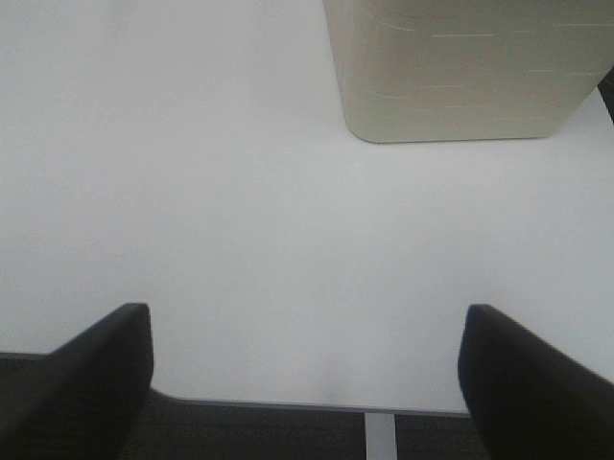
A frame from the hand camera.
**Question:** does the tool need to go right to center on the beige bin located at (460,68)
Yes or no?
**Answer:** yes

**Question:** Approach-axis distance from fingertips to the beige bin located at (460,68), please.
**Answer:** 10.9 inches

